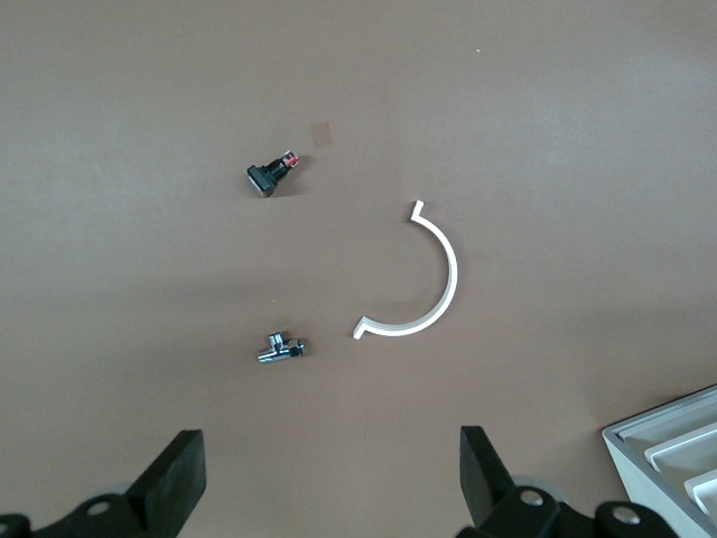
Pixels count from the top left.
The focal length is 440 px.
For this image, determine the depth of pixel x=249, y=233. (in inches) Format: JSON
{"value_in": 22.3}
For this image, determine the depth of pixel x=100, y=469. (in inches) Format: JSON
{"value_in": 24.6}
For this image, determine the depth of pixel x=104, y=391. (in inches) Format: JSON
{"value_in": 23.9}
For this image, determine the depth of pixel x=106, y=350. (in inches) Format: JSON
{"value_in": 23.5}
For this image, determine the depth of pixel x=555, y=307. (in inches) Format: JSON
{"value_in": 22.3}
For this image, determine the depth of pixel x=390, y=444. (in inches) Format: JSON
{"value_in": 23.9}
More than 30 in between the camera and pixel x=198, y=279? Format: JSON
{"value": false}
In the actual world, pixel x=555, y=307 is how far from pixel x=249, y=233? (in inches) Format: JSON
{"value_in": 16.2}
